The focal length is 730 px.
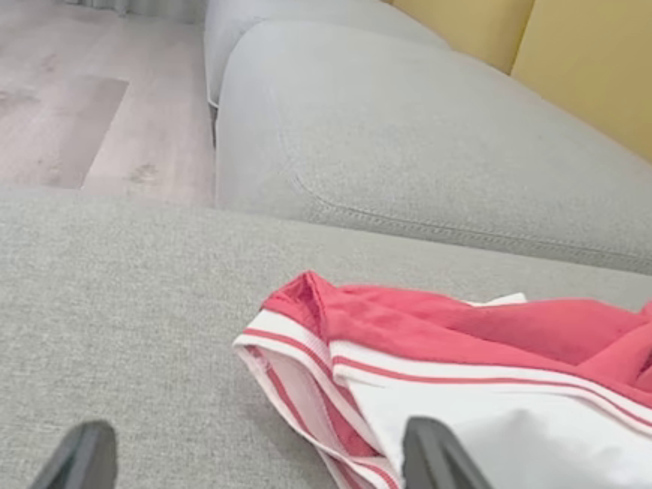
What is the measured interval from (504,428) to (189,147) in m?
1.716

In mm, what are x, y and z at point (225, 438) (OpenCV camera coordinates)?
(-35, 68, 249)

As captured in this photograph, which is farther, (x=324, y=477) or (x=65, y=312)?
(x=65, y=312)

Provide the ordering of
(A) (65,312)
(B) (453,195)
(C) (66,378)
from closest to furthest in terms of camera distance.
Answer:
(C) (66,378) → (A) (65,312) → (B) (453,195)

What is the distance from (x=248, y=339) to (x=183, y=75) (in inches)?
97.95

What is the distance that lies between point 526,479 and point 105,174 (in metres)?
1.448

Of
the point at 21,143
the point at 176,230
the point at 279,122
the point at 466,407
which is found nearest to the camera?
the point at 466,407

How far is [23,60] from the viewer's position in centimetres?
233.1

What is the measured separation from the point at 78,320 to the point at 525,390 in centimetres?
17.9

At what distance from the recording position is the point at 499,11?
5.980 ft

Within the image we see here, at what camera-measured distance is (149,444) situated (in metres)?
0.239

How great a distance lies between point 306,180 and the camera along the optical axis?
72.1cm

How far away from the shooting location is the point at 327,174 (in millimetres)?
722

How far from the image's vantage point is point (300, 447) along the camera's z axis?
0.255m

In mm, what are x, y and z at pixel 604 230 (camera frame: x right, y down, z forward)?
(265, -10, 738)

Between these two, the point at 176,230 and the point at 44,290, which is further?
the point at 176,230

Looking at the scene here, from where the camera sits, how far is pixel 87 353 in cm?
27.8

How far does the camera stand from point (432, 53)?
1.475m

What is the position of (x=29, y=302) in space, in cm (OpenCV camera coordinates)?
(-12.6, 2.4, 30.4)

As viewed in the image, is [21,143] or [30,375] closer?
[30,375]

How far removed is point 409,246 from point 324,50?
32.99 inches

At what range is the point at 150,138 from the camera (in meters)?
1.873

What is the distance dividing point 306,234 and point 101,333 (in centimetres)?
18.9
